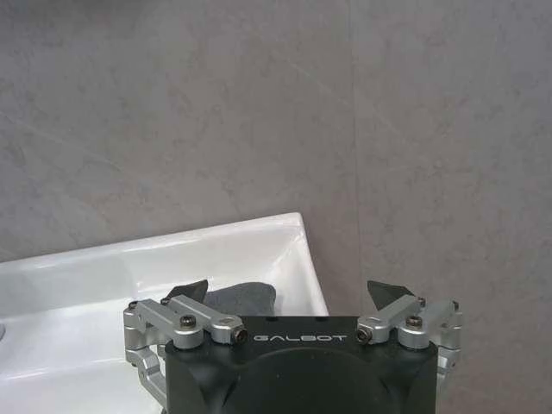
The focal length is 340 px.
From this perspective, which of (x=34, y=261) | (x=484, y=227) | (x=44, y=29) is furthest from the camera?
(x=484, y=227)

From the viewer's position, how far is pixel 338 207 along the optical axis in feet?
1.424

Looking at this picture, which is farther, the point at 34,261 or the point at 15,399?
the point at 34,261

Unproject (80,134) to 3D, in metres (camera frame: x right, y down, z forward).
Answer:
(-0.207, -0.081, 0.361)

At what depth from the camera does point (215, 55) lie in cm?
34.1

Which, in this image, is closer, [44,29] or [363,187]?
[44,29]

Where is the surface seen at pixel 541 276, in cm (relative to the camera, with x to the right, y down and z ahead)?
(42.4, 10.6, 52.2)

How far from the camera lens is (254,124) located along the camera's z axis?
37.6 centimetres

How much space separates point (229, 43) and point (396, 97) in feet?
0.629

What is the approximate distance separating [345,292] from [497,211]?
9.42 inches

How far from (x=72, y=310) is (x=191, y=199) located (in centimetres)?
20.4

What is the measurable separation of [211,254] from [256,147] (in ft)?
0.449

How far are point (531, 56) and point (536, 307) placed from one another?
409 mm

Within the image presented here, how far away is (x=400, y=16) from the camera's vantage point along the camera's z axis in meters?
0.341

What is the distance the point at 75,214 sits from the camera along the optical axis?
40.1 centimetres

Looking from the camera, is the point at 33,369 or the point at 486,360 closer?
the point at 33,369

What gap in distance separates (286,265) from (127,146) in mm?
224

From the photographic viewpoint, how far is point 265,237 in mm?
403

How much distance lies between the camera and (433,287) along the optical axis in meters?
0.513

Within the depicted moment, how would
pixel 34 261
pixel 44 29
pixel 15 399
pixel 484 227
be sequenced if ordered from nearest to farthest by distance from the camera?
pixel 44 29 → pixel 15 399 → pixel 34 261 → pixel 484 227

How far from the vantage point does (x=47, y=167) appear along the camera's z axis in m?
0.373

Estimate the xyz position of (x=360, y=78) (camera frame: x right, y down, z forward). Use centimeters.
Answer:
(9.6, -14.3, 36.5)

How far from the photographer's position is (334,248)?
1.518 feet
